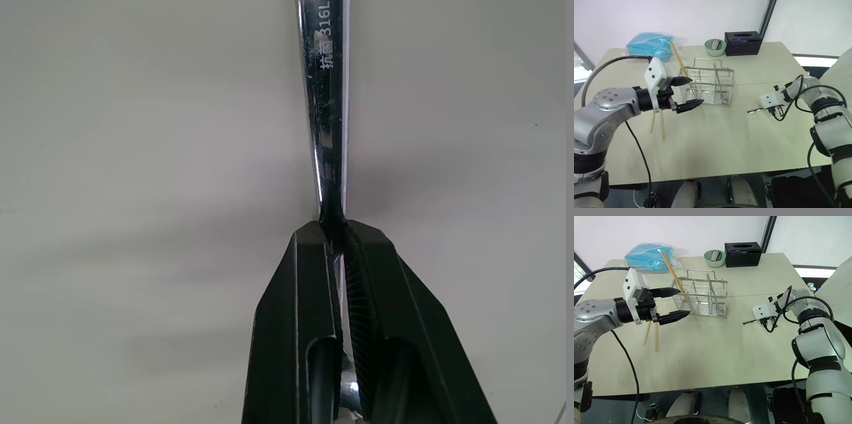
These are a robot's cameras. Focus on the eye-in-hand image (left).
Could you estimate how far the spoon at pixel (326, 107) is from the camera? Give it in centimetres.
8.5 centimetres or so.

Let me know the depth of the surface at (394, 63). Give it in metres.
0.085 metres, roughly.

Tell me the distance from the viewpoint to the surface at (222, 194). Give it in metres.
About 0.097 metres from the camera.

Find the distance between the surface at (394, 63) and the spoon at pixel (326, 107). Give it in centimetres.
2.0 centimetres

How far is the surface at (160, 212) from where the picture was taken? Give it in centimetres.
The surface at (160, 212) sits about 9.8 centimetres away.

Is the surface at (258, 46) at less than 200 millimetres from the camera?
Yes

